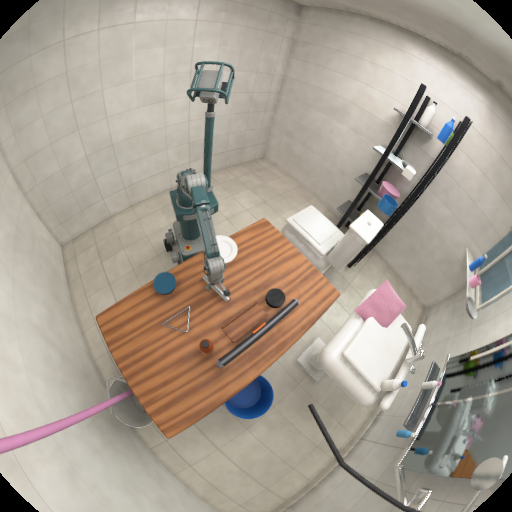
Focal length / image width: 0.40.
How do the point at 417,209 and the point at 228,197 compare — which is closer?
the point at 417,209

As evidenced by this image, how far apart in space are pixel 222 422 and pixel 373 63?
3.680 meters

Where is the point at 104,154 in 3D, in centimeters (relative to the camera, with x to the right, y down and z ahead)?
(-152.8, -102.3, 145.5)

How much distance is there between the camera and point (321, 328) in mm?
1799

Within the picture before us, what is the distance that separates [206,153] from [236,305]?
2.909ft

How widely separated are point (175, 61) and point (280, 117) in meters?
1.778

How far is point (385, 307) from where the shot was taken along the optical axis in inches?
38.04

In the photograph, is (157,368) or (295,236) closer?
(157,368)

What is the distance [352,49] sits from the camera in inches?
47.23

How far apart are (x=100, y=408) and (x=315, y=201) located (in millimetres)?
3126

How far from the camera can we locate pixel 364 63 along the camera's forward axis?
123.9cm

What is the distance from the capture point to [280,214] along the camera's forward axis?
2.527m

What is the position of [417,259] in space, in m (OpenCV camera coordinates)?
(2.055, 0.045, 2.003)

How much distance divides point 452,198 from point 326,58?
84.30 inches

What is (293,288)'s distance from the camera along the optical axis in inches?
42.44

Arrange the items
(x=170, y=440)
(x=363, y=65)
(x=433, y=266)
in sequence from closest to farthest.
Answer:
(x=170, y=440)
(x=363, y=65)
(x=433, y=266)

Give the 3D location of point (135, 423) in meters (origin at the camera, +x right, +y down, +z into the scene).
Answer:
(-0.788, 1.095, 0.828)

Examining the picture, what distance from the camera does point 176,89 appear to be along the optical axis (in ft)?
4.759

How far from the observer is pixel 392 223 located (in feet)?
5.127

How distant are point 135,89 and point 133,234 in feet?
5.076

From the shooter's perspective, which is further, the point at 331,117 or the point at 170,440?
the point at 331,117

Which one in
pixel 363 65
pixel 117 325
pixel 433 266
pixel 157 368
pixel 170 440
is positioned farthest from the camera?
pixel 433 266

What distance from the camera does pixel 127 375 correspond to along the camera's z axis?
67.4 centimetres
